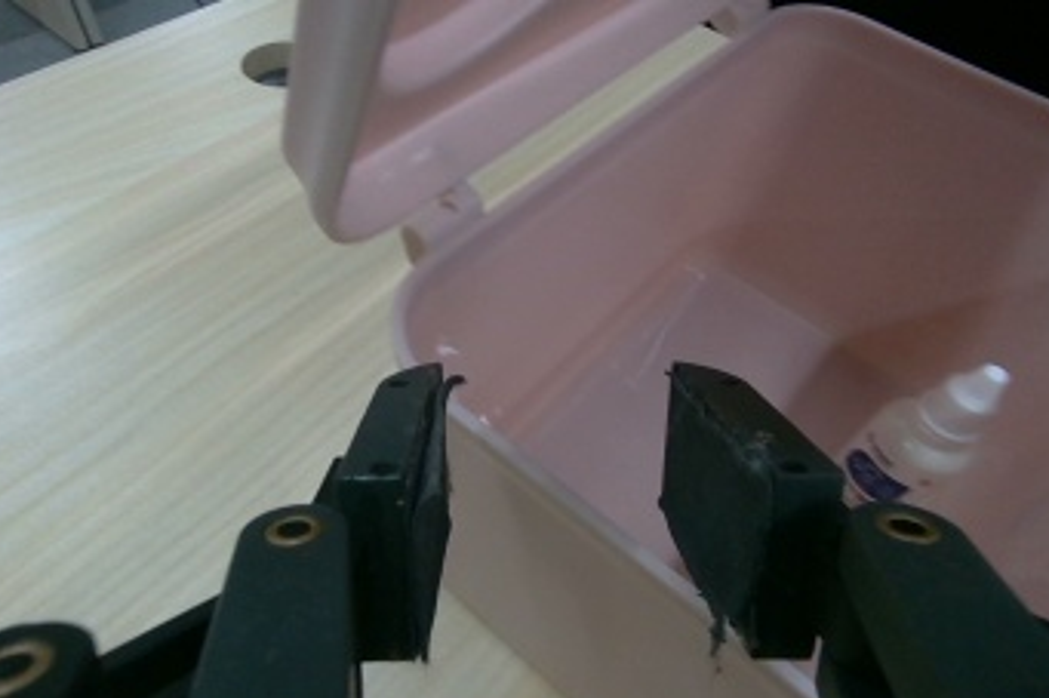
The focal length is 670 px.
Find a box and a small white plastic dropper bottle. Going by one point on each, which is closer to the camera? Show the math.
Box: at (850, 222), depth ≈ 26.7 cm
Small white plastic dropper bottle: at (909, 450), depth ≈ 22.7 cm
Compare the depths: 22.7 < 26.7
Closer to the camera: small white plastic dropper bottle
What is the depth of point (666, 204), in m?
0.260
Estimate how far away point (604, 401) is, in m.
0.274
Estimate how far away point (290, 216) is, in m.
0.328
